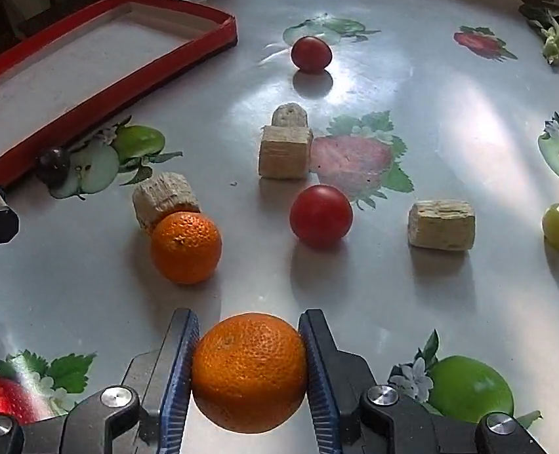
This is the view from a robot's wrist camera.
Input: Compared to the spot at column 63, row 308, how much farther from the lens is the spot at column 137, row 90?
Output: That's about 106 mm.
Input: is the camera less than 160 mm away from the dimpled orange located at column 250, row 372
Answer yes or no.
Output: Yes.
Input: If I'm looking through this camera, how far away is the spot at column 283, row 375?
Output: Its depth is about 99 mm.
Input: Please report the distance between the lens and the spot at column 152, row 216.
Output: Roughly 204 mm.
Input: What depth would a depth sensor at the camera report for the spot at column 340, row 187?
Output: 247 mm, roughly.
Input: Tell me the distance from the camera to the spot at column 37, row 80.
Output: 354 mm or so.
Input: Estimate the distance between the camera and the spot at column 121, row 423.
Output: Close to 71 mm.
